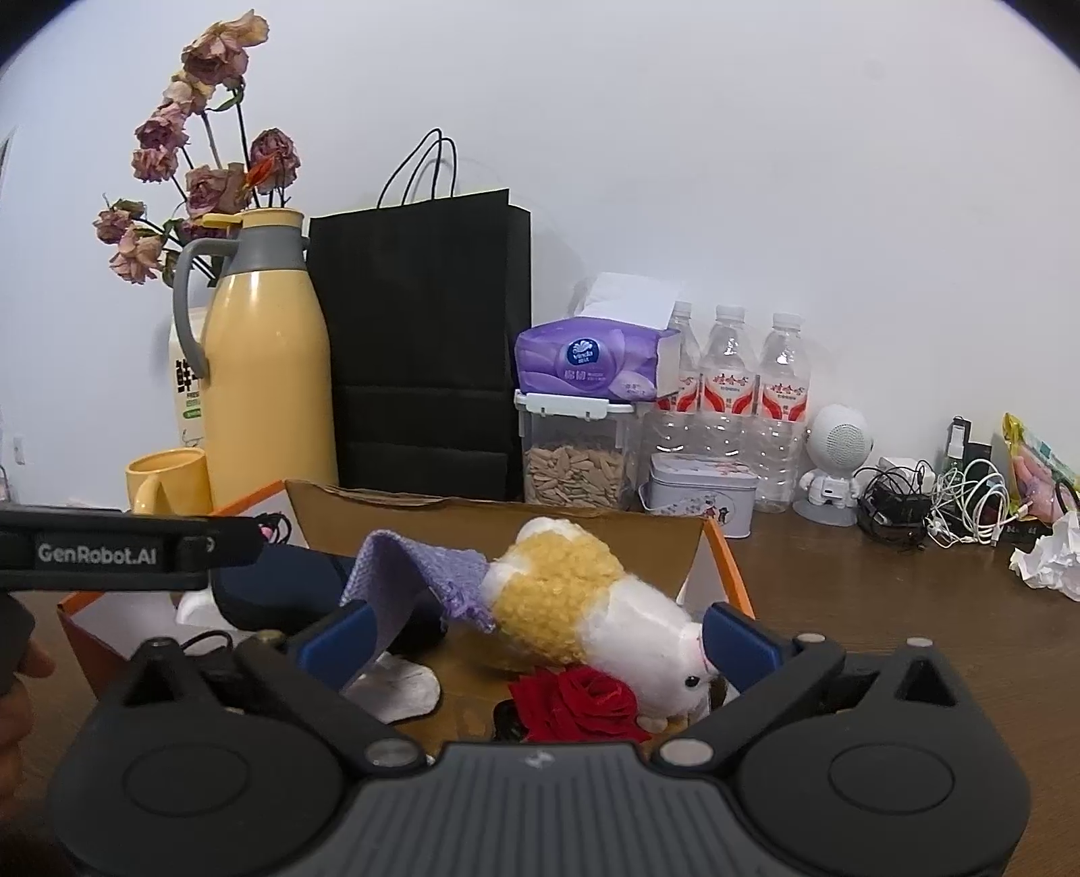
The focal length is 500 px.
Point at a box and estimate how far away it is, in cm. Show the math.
Pixel: (579, 446)
Edge pixels: (523, 447), (637, 458)
Size in pixels = √((637 − 523)² + (458 − 447)²) = 115 px
Physical size ≈ 11.0 cm
Depth = focal length × physical size ÷ size in pixels = 500 × 11.0 ÷ 115 = 47.8 cm
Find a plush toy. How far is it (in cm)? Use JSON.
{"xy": [557, 591], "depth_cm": 19.6}
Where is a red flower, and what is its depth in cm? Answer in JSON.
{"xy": [579, 704], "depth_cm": 18.3}
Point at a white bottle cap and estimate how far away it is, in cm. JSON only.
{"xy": [725, 312], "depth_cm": 50.1}
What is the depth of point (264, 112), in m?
0.53
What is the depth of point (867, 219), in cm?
44.9
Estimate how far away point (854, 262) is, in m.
0.47
